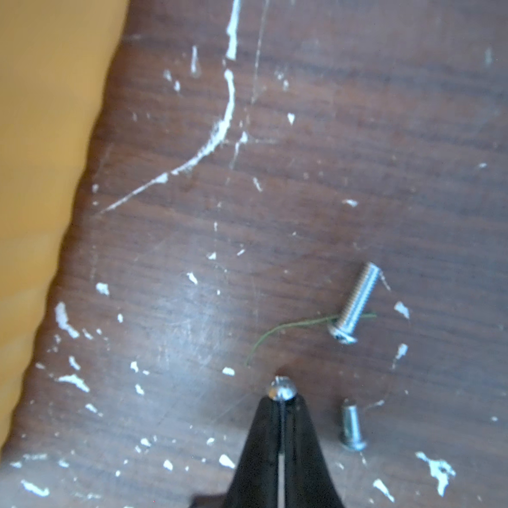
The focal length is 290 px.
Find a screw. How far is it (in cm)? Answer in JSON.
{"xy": [340, 327], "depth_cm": 8.8}
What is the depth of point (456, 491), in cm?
10.2
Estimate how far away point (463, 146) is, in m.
0.080
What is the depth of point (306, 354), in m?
0.095
